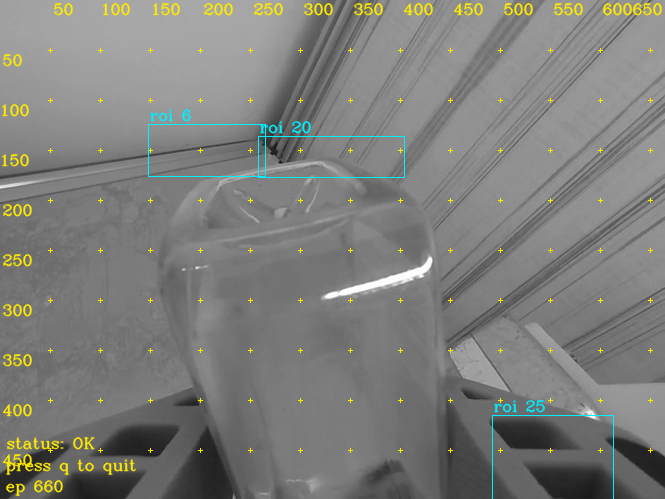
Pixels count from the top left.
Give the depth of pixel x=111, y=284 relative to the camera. Somewhere near 19.9 in.
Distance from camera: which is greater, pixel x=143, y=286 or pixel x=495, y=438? pixel x=143, y=286
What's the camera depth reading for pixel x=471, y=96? The camera is 24.9 in from pixel x=471, y=96.
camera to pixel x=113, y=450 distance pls Depth: 2.7 in.
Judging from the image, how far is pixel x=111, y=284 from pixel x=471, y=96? Just about 23.1 in.
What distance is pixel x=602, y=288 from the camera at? Its depth is about 23.6 in.
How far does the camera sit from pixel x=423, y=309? 2.7 in, roughly.
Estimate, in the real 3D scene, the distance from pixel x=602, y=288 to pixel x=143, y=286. About 25.7 in, straight-line.
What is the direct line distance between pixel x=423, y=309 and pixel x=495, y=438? Looks like 0.9 in.
